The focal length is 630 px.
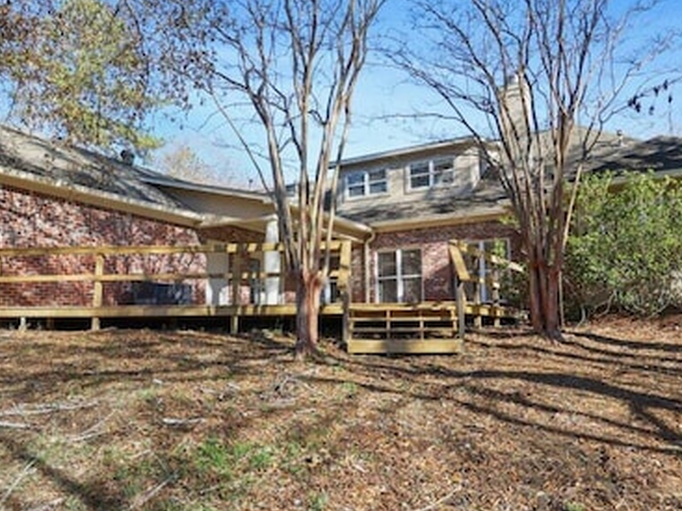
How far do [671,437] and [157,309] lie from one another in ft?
25.1

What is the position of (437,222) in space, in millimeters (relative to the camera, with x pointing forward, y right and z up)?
(14970, 2295, 783)

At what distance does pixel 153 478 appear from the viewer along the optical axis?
398 cm

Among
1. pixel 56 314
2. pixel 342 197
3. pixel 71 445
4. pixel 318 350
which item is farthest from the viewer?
pixel 342 197

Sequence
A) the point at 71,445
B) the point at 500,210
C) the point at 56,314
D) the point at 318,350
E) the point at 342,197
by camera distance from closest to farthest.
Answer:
the point at 71,445, the point at 318,350, the point at 56,314, the point at 500,210, the point at 342,197

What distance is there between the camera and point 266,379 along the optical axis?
6.17 meters

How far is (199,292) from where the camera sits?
14.7m

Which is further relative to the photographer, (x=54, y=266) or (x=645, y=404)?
(x=54, y=266)

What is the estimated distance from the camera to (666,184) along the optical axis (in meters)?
11.4

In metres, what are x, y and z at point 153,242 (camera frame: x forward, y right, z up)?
(14.20, -4.25, 0.28)

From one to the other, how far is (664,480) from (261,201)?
11.6 metres

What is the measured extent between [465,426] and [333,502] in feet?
5.03

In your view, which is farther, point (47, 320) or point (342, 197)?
point (342, 197)

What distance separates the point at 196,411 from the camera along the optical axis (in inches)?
204

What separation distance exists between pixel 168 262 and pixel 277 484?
1126 cm

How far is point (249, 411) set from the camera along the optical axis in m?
5.16

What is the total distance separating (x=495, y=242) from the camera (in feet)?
45.8

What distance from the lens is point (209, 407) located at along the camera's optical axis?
527cm

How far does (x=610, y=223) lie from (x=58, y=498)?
10.4 meters

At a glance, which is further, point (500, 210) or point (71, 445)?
point (500, 210)

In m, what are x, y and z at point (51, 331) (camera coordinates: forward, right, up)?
(10.31, -4.79, -1.27)

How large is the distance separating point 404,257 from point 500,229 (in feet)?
8.36

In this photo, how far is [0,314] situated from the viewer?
10487mm
